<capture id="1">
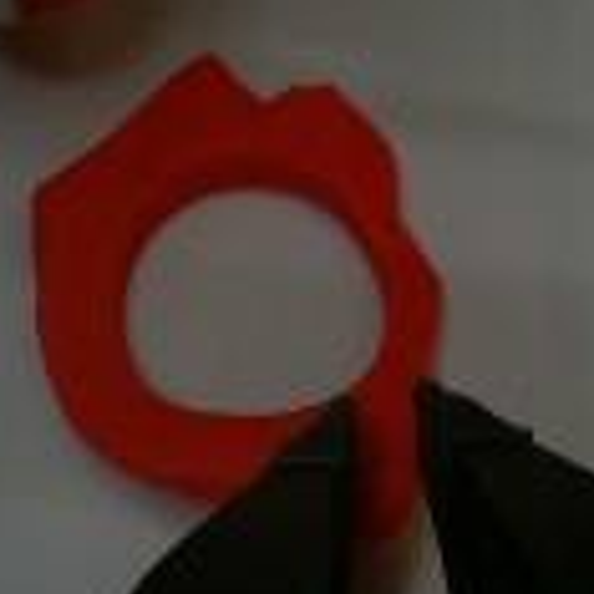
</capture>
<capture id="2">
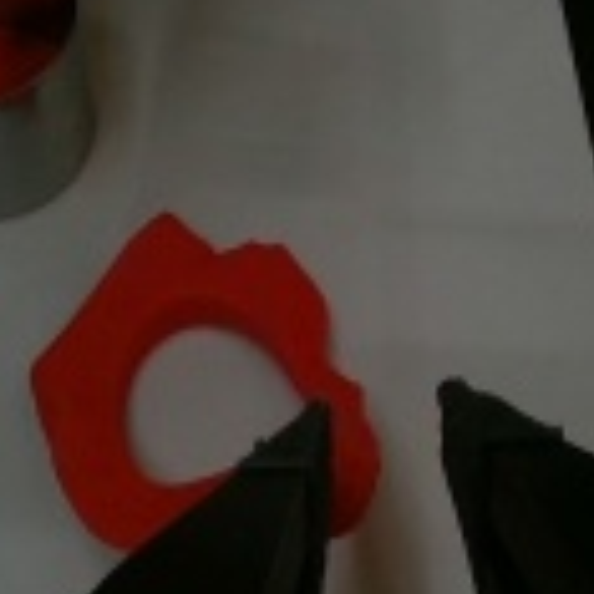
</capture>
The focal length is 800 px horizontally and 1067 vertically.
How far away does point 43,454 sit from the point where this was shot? 0.205 metres
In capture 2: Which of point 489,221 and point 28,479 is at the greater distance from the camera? point 489,221
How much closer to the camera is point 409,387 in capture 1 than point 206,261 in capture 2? 0.062 metres
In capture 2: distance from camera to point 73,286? 0.228 metres
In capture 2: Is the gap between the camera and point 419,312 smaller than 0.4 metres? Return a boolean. true
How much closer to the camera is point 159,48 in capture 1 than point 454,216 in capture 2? 0.038 metres
